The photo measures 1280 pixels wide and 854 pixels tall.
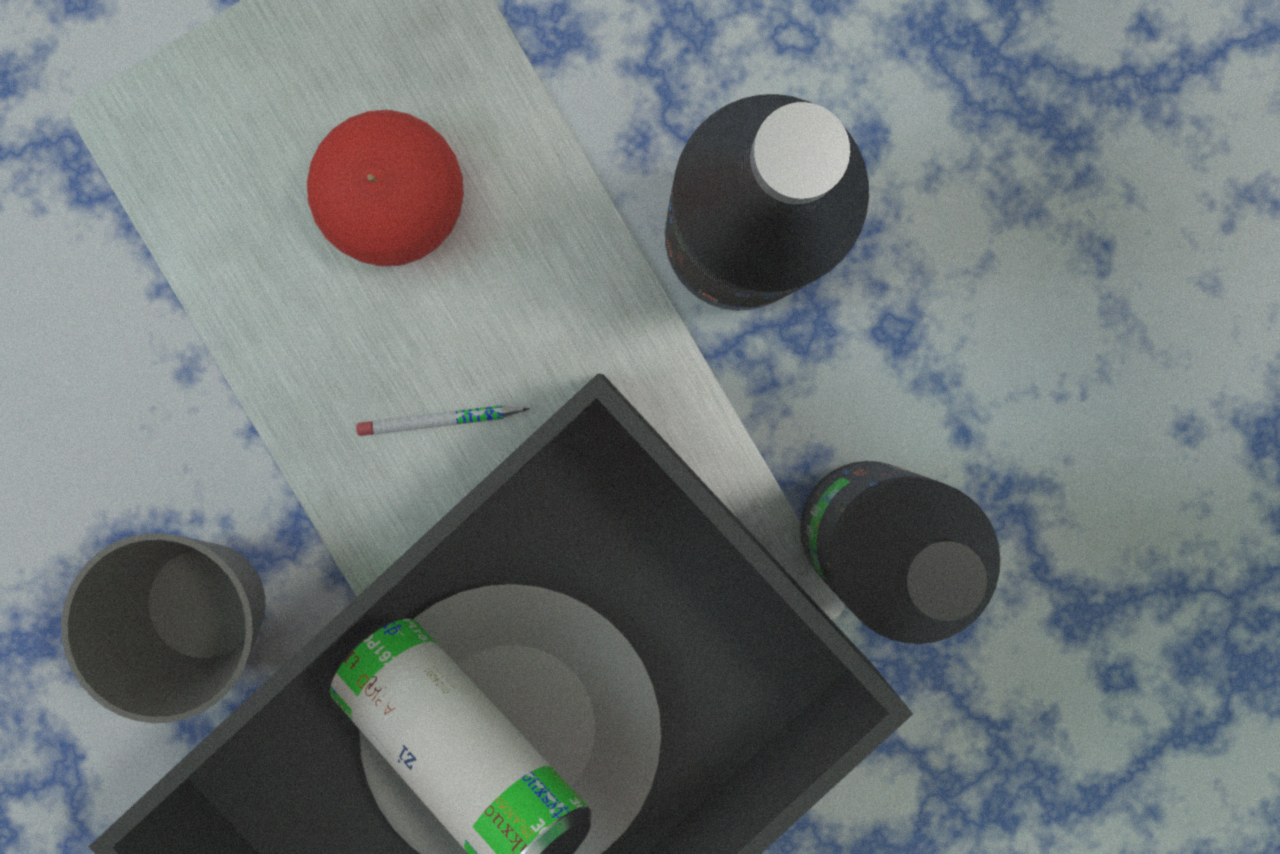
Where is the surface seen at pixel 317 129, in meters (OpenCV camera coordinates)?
(-0.161, -0.149, 0.793)

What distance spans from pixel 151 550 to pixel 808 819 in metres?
0.353

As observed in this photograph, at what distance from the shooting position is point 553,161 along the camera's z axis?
794 mm

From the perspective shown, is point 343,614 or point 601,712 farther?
point 601,712

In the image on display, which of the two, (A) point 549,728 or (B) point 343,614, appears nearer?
(B) point 343,614

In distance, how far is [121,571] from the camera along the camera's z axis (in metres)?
0.756

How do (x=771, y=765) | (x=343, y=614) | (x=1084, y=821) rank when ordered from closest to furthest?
(x=343, y=614), (x=771, y=765), (x=1084, y=821)

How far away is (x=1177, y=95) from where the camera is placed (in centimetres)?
79.6

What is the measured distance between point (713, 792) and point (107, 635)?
30.7cm

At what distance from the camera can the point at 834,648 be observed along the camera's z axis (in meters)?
0.682

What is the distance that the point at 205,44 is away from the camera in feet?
2.598

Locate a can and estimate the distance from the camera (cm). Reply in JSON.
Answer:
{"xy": [455, 745], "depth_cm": 70.8}

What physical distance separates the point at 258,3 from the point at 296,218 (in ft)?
0.356

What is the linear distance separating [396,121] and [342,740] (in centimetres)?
30.9

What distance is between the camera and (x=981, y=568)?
0.595 m

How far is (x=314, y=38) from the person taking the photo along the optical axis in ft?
2.598

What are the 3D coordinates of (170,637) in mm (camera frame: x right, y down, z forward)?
(-237, 106, 800)

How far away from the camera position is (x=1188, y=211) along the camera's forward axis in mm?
798
